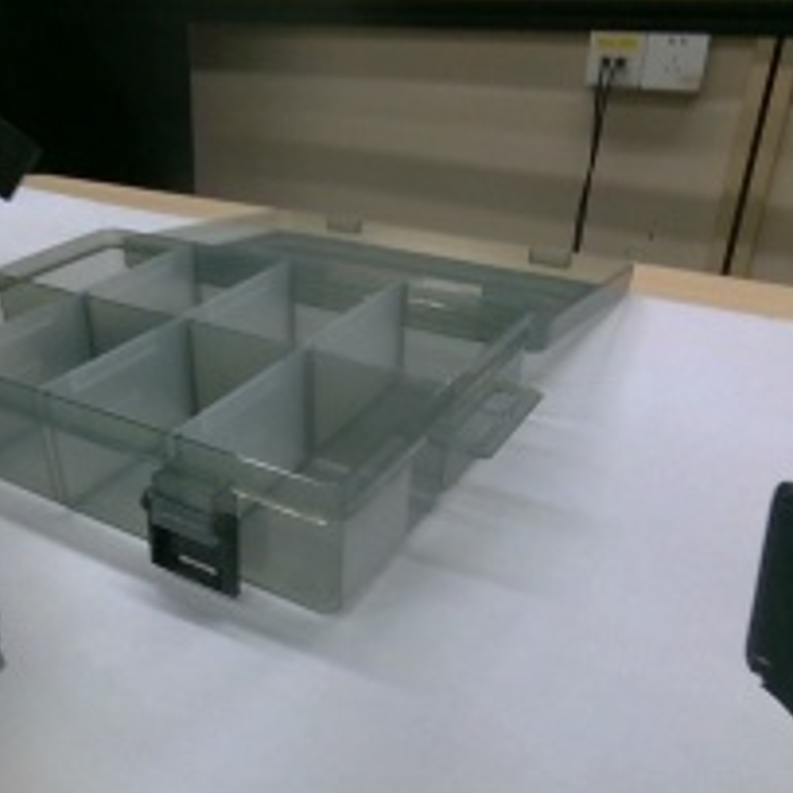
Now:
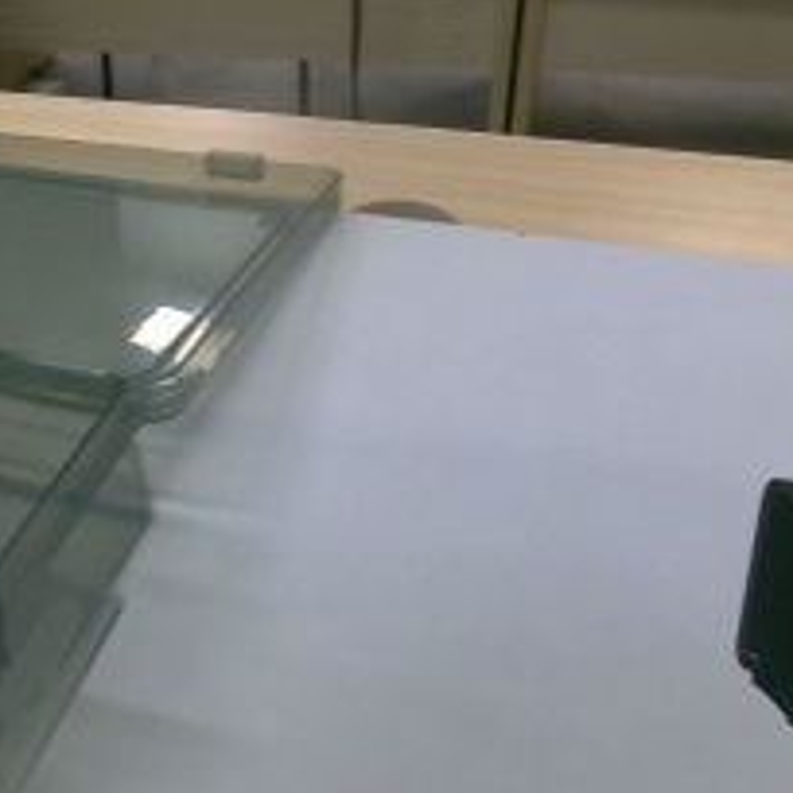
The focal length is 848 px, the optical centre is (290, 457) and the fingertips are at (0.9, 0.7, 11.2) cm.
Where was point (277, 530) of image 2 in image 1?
[602, 434]
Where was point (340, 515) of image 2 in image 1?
[646, 432]
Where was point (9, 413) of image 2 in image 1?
[426, 341]
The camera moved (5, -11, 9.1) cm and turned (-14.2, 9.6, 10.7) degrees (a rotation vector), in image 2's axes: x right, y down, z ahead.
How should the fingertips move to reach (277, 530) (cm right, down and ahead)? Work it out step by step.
In image 1: (602, 434)
Lens distortion: small
Corrected for the turn = (602, 434) rotated by (14.2, -9.6, -10.7) degrees = (430, 179)
Disparity in y = 179 - 530 = -351 px
Pixels from centre = 179 - 457 = -278 px
Depth = (focal length * move down - pixels from centre * move ahead) / disparity = (848 * (-11) - (-278) * 9.1) / (-351) = (-9328 - (-2529.8)) / (-351) = -6798.2 / (-351) = 19.4 cm
Right of the camera = (x - centre x) * depth / focal length = (277 - 290) * 19.4 / 848 = -0.3 cm
Down from the camera = (y - centre y) * depth / focal length = (530 - 457) * 19.4 / 848 = 1.7 cm
Offset = (right, down, depth) - fingertips = (-0.3, 1.7, 19.4) - (0.9, 0.7, 11.2) = (-1.2, 1.0, 8.2) cm
Would closing now pinch that exact spot? no
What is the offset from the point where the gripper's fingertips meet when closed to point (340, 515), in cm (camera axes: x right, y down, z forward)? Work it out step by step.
In image 1: (646, 432)
Lens distortion: small
Corrected for the turn = (646, 432) rotated by (14.2, -9.6, -10.7) degrees = (471, 170)
Disparity in y = 170 - 515 = -345 px
Pixels from centre = 170 - 457 = -287 px
Depth = (focal length * move down - pixels from centre * move ahead) / disparity = (848 * (-11) - (-287) * 9.1) / (-345) = (-9328 - (-2611.7)) / (-345) = -6716.3 / (-345) = 19.5 cm
Right of the camera = (x - centre x) * depth / focal length = (340 - 290) * 19.5 / 848 = 1.1 cm
Down from the camera = (y - centre y) * depth / focal length = (515 - 457) * 19.5 / 848 = 1.3 cm
Offset = (right, down, depth) - fingertips = (1.1, 1.3, 19.5) - (0.9, 0.7, 11.2) = (0.2, 0.6, 8.3) cm
Would closing now pinch that exact spot? no
